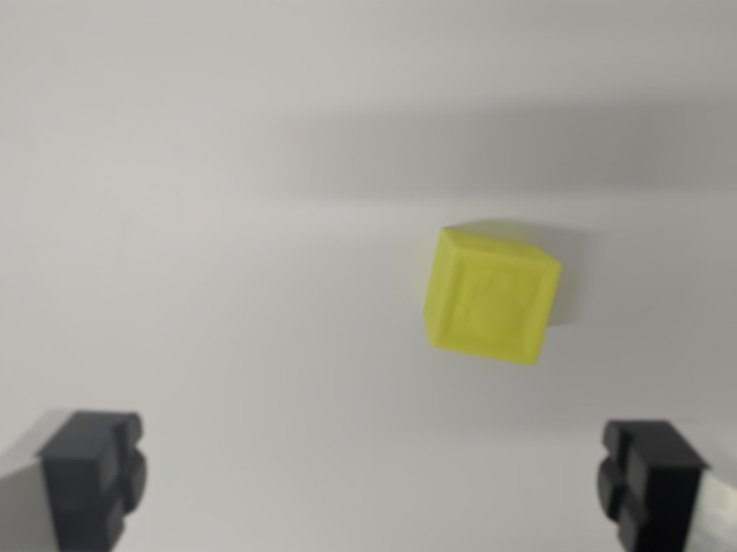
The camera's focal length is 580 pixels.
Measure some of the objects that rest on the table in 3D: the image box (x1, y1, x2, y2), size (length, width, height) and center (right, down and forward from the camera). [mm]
yellow cube: [425, 229, 562, 365], [58, 57, 53], [62, 8, 315] mm

